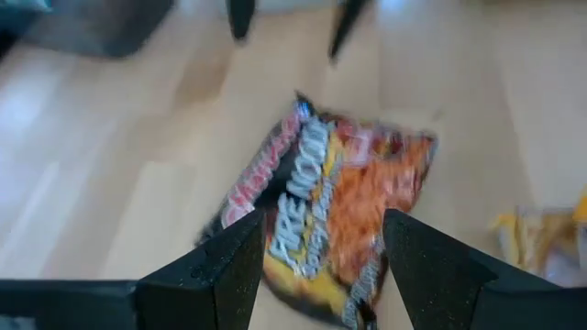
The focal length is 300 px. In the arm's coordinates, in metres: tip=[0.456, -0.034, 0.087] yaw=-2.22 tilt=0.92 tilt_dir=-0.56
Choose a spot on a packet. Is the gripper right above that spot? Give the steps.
Packet: pixel (339, 174)
Where the gripper would land: (329, 266)
Gap right in the image ≈ 0.009 m
Gap up in the image ≈ 0.052 m
Image right, in the arm's axes = (cos(yaw), sin(yaw)) = (cos(-2.22), sin(-2.22)) = (-0.605, -0.797)
Image up, in the arm's axes = (-sin(yaw), cos(yaw)) = (0.797, -0.605)
Move = gap right × image right + gap up × image up = 0.009 × (-0.605, -0.797) + 0.052 × (0.797, -0.605) = (0.036, -0.039) m
New position = tip + move = (0.456, -0.034) + (0.036, -0.039) = (0.492, -0.073) m
Distance to move = √(0.036² + (-0.039)²) = 0.053 m
Lined up (within 0.02 m)? 0.053 ≥ 0.02, so no
